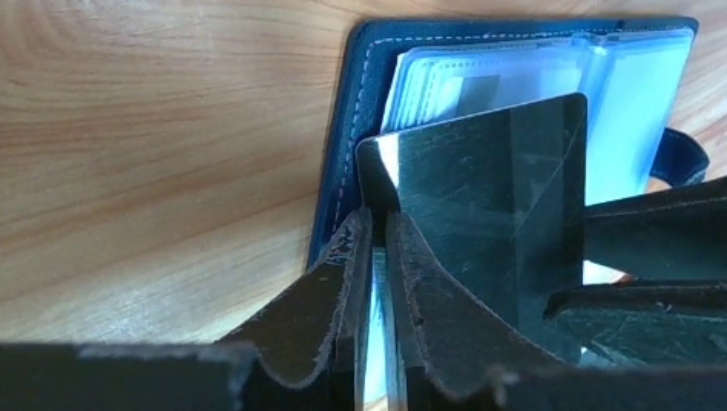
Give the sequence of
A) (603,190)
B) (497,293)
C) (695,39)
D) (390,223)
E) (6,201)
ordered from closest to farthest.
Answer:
(6,201), (390,223), (497,293), (603,190), (695,39)

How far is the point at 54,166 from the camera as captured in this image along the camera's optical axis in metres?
0.103

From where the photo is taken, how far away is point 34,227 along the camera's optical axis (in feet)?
0.346

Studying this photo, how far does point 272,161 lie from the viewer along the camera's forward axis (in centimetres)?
13.1

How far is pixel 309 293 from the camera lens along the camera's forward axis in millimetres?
97

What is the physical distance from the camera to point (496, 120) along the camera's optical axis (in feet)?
0.487

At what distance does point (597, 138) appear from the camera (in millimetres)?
196

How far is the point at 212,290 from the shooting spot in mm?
138

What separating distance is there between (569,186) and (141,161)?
101 mm

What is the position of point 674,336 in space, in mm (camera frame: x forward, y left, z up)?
(146, -68, -29)

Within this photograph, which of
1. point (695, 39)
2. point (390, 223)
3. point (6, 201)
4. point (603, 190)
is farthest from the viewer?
point (695, 39)

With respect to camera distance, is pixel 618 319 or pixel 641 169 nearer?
pixel 618 319

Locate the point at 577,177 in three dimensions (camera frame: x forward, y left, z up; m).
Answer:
(0.163, -0.053, 0.007)

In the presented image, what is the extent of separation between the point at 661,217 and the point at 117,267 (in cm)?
12.6

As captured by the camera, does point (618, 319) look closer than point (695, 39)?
Yes

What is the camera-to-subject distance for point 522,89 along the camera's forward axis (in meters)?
0.162

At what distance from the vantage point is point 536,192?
0.520 ft

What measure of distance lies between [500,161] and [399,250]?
47 mm

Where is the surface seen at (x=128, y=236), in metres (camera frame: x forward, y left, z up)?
(0.118, 0.041, -0.005)

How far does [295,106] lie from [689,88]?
7.72 inches

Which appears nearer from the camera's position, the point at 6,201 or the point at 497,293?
the point at 6,201

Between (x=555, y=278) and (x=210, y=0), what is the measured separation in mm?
108
